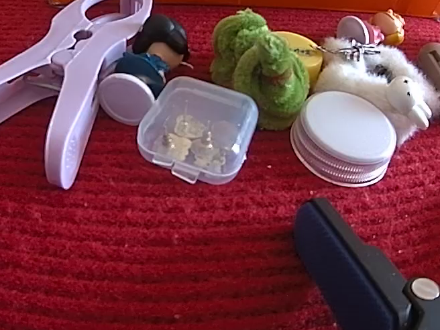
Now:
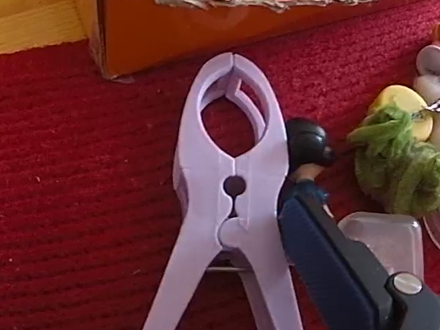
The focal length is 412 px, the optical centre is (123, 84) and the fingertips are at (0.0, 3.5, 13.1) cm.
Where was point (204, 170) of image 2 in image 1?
[66, 24]
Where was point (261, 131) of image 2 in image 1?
[125, 16]
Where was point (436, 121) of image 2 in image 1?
[326, 59]
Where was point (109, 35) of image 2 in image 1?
out of view
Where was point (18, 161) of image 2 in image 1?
out of view
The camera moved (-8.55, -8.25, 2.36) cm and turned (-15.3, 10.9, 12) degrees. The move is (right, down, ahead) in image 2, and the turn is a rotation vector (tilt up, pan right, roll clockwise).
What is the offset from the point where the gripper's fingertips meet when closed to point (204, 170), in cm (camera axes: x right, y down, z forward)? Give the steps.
Match in image 1: (66, 24)
Lens distortion: small
Without the rotation = (66, 24) rotated by (15.3, -10.9, -12) degrees = (-50, -77)
Disparity in x = -50 - 204 = -254 px
Pixels from centre = -50 - 123 = -173 px
Depth = (focal length * move right - pixels from centre * move ahead) / disparity = (412 * (-8.55) - (-173) * 2.36) / (-254) = (-3522.6 - (-408.28)) / (-254) = -3114.32 / (-254) = 12.3 cm
Right of the camera = (x - centre x) * depth / focal length = (204 - 123) * 12.3 / 412 = 2.4 cm
Down from the camera = (y - centre y) * depth / focal length = (170 - 84) * 12.3 / 412 = 2.6 cm
Offset = (right, down, depth) - fingertips = (2.4, 2.6, 12.3) - (0.0, 3.5, 13.1) = (2.4, -0.9, -0.8) cm
Between the fingers? maybe
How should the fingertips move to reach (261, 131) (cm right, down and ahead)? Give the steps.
Match in image 1: (125, 16)
Lens distortion: small
Without the rotation = (125, 16) rotated by (15.3, -10.9, -12) degrees = (14, -98)
Disparity in x = 14 - 261 = -247 px
Pixels from centre = 14 - 123 = -109 px
Depth = (focal length * move right - pixels from centre * move ahead) / disparity = (412 * (-8.55) - (-109) * 2.36) / (-247) = (-3522.6 - (-257.24)) / (-247) = -3265.36 / (-247) = 13.2 cm
Right of the camera ~ 4.6 cm
Down from the camera ~ 1.6 cm
Offset = (right, down, depth) - fingertips = (4.6, 1.6, 13.2) - (0.0, 3.5, 13.1) = (4.6, -1.9, 0.1) cm
Between the fingers? no
